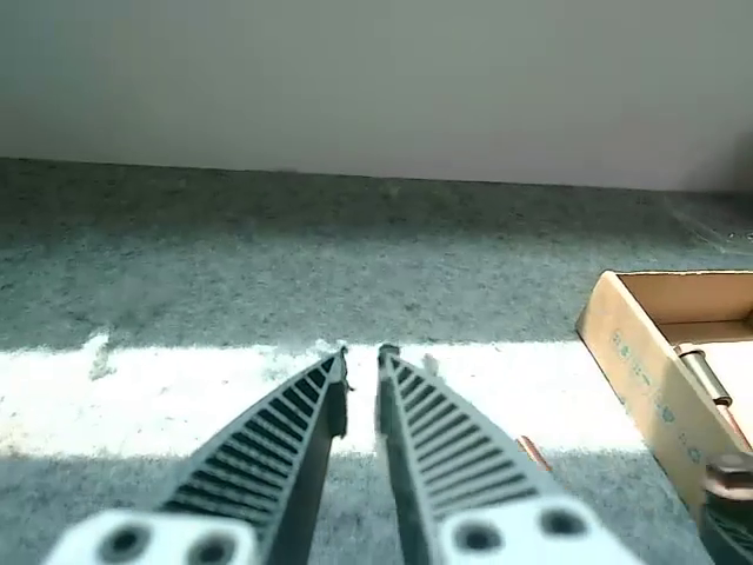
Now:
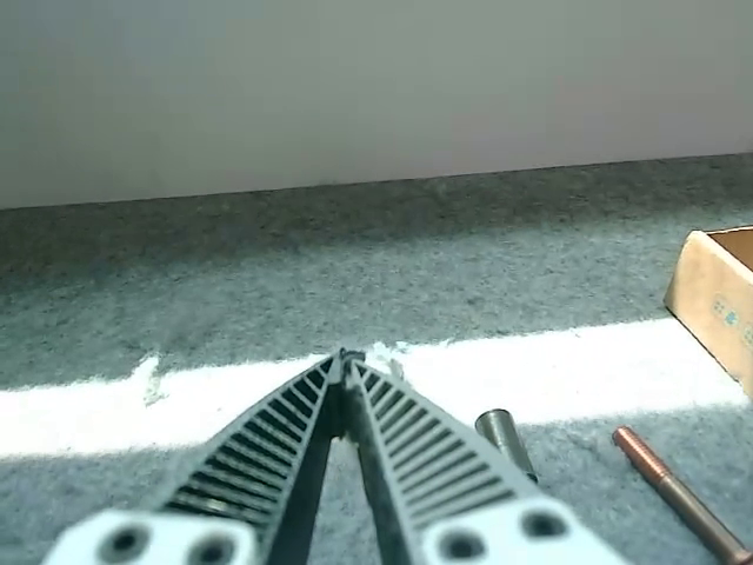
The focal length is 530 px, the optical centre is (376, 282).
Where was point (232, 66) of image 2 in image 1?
[204, 46]
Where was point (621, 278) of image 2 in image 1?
[543, 299]
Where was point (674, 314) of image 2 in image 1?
[582, 339]
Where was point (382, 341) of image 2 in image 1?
[324, 338]
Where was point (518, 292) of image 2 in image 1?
[451, 303]
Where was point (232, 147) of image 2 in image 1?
[195, 124]
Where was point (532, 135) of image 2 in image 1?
[484, 152]
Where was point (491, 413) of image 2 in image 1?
hidden
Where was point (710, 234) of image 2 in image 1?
[619, 275]
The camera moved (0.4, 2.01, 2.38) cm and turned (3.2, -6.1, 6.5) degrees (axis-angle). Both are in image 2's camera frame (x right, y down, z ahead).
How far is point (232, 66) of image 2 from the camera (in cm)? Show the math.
Match in image 1: (204, 46)
Lens distortion: small
With the camera's turn undone = (204, 46) rotated by (-3.2, 6.1, -6.5) degrees = (245, 104)
Disparity in y = 104 − 66 = 38 px
Pixels from centre = 104 − 282 = -178 px
Depth = (focal length × move down − pixels from centre × move ahead) ÷ disparity = (530 × 2.01 − (-178) × 2.38) ÷ 38 = (1065.3 − (-423.64)) ÷ 38 = 1488.94 ÷ 38 = 39.2 cm
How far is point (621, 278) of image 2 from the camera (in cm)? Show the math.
Match in image 1: (543, 299)
Lens distortion: small
With the camera's turn undone = (543, 299) rotated by (-3.2, 6.1, -6.5) degrees = (610, 307)
Disparity in y = 307 − 278 = 29 px
Pixels from centre = 307 − 282 = 25 px
Depth = (focal length × move down − pixels from centre × move ahead) ÷ disparity = (530 × 2.01 − 25 × 2.38) ÷ 29 = (1065.3 − 59.5) ÷ 29 = 1005.8 ÷ 29 = 34.7 cm
